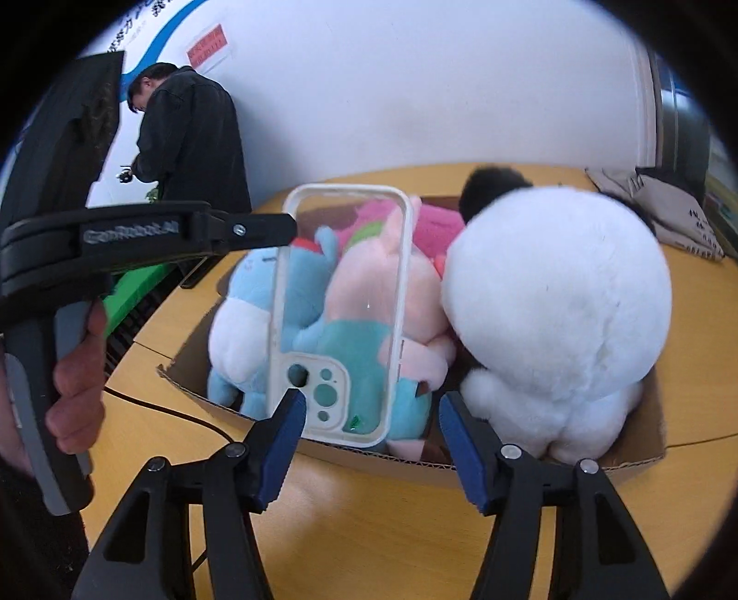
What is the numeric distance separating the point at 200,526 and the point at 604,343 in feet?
1.172

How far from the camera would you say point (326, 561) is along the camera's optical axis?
0.532 ft

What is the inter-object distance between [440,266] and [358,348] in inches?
3.12

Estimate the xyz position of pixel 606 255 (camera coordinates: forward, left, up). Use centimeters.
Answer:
(9.4, -10.8, 2.9)

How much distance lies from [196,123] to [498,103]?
2.873 ft

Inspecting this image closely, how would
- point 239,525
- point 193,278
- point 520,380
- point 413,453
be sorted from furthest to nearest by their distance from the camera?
1. point 193,278
2. point 413,453
3. point 520,380
4. point 239,525

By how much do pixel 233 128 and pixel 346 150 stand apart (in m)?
0.427

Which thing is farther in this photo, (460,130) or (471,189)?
(460,130)

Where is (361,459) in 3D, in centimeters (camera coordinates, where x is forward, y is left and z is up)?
(16.2, 0.6, -8.6)

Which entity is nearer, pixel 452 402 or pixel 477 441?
pixel 477 441

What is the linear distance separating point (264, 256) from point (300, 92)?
0.816 meters

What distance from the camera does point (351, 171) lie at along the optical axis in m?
0.865

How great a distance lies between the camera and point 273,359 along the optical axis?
15.9 centimetres

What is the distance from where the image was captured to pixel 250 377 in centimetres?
23.1

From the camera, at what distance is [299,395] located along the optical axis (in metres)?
0.115

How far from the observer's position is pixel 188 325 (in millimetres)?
462

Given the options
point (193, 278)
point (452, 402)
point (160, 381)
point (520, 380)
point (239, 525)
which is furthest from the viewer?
point (193, 278)

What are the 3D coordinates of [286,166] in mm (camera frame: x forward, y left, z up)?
(921, 314, 571)

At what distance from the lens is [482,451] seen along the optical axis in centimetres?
7.5

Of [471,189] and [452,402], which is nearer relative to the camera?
[452,402]

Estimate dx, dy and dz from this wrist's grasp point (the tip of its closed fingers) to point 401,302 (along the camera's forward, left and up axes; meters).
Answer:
(0.031, -0.016, 0.046)

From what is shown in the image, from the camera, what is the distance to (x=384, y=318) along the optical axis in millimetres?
179

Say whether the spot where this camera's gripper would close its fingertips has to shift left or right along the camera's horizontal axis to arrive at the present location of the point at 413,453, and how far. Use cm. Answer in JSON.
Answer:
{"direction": "right", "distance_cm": 2.5}

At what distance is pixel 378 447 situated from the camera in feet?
0.535

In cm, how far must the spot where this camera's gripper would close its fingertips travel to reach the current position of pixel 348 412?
4.3

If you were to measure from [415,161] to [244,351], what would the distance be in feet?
2.578

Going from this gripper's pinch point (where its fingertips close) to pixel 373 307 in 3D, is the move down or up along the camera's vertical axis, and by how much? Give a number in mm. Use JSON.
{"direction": "up", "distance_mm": 44}
